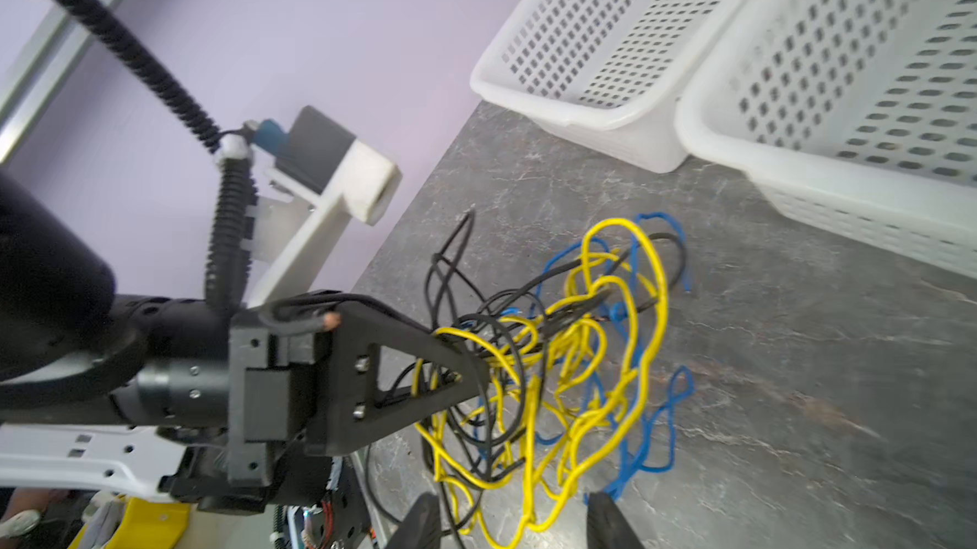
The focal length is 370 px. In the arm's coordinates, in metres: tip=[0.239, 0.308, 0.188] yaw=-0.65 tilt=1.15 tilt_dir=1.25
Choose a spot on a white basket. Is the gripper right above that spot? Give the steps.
White basket: pixel (861, 93)
Going straight down, the gripper lands at: (688, 535)
Offset right in the image ≈ 0.173 m
Offset up in the image ≈ 0.232 m
Image right, in the arm's axes = (cos(yaw), sin(yaw)) = (cos(-0.65), sin(-0.65)) = (0.796, -0.605)
Image up, in the arm's axes = (-sin(yaw), cos(yaw)) = (0.605, 0.796)
Move = offset right × image right + offset up × image up = 0.173 × (0.796, -0.605) + 0.232 × (0.605, 0.796) = (0.278, 0.080) m
Goal = tip + move = (0.239, 0.308) + (0.278, 0.080) = (0.517, 0.388) m
Distance to move = √(0.278² + 0.080²) = 0.289 m
Lined up (within 0.02 m)? 0.289 ≥ 0.02, so no
